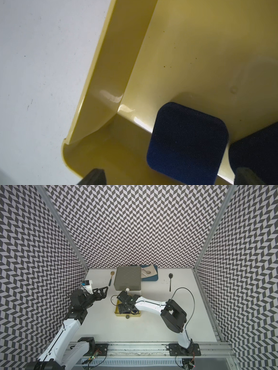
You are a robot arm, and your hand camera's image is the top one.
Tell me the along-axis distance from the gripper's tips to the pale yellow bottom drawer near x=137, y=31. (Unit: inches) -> 3.3
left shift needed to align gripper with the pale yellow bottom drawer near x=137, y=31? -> Yes.
